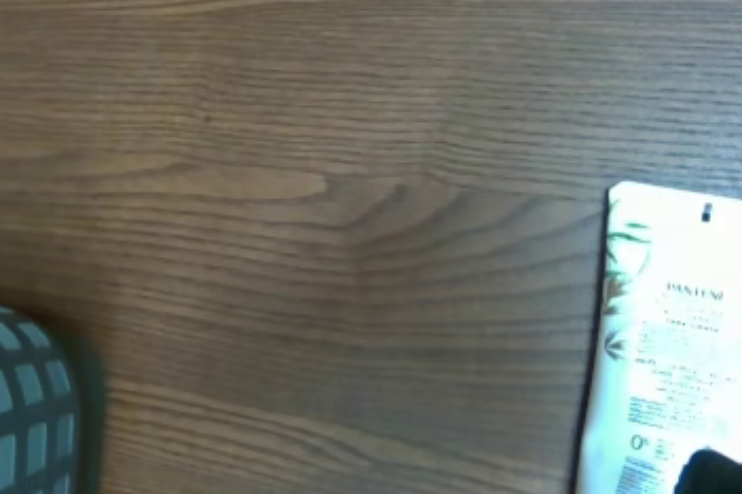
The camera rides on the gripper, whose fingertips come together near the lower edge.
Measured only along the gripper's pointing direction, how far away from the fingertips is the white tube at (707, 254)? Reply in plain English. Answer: Moving straight along its axis, the tool tip reaches the level of the white tube at (707, 254) after 17.8 centimeters.
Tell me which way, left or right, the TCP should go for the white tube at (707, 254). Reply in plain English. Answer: To bring the tool in line with the white tube at (707, 254), nudge it right.
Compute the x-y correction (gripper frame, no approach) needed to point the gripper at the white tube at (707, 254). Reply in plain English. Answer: The in-plane displacement from the gripper axis to the white tube at (707, 254) amounts to 16.5 centimeters to the right and 5.3 centimeters down.
